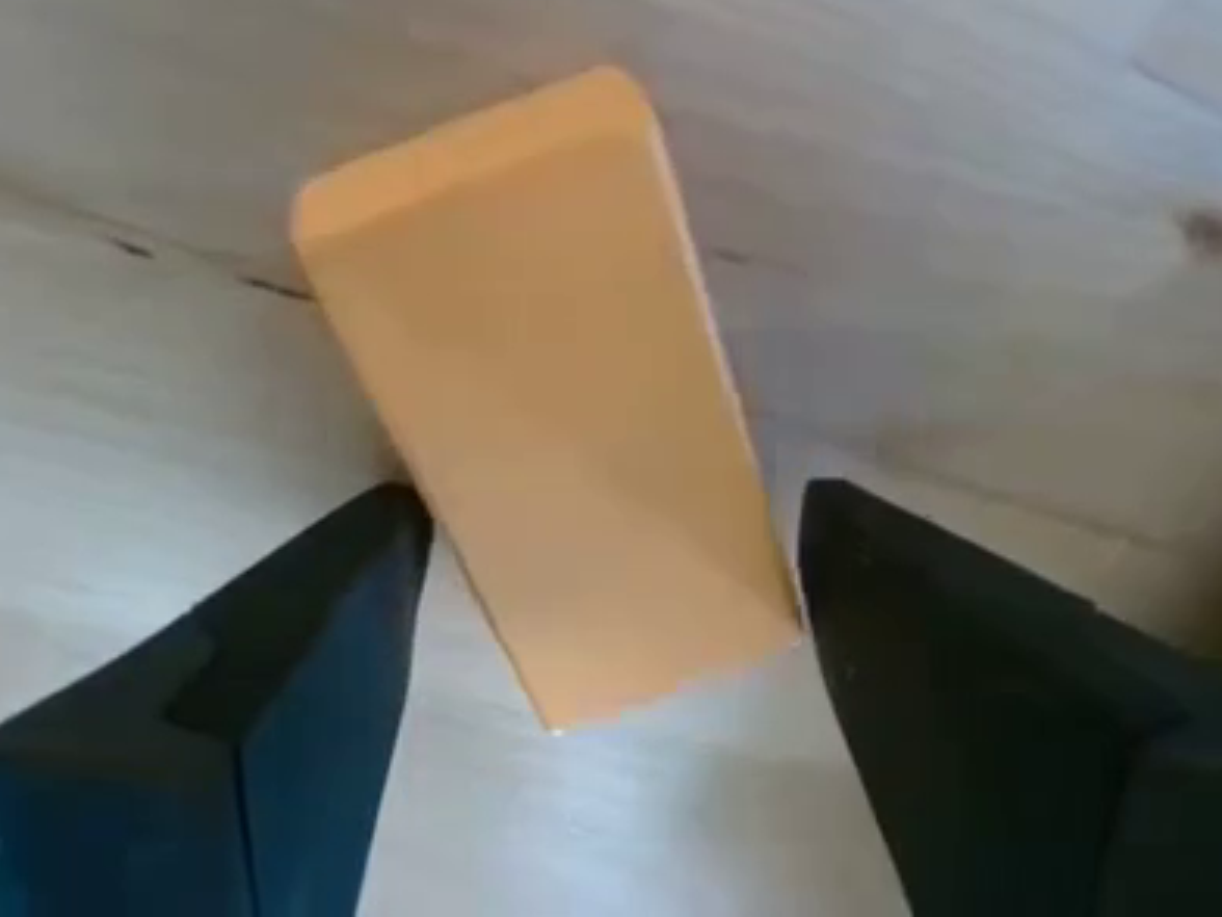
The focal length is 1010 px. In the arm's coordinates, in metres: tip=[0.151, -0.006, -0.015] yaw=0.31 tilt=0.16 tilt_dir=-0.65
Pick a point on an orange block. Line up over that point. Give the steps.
Orange block: pixel (528, 375)
Spot straight below the gripper: (621, 525)
Gap right in the picture ≈ -0.011 m
Gap up in the picture ≈ 0.024 m
Picture right, in the arm's axes = (cos(yaw), sin(yaw)) = (cos(0.31), sin(0.31)) = (0.952, 0.305)
Picture up, in the arm's axes = (-sin(yaw), cos(yaw)) = (-0.305, 0.952)
Move = gap right * picture right + gap up * picture up = -0.011 * (0.952, 0.305) + 0.024 * (-0.305, 0.952) = (-0.018, 0.019) m
Goal = tip + move = (0.151, -0.006) + (-0.018, 0.019) = (0.133, 0.013) m
Length of the move = sqrt((-0.018)^2 + 0.019^2) = 0.026 m
Lined up before moving (within 0.02 m)? 0.026 >= 0.02, so no
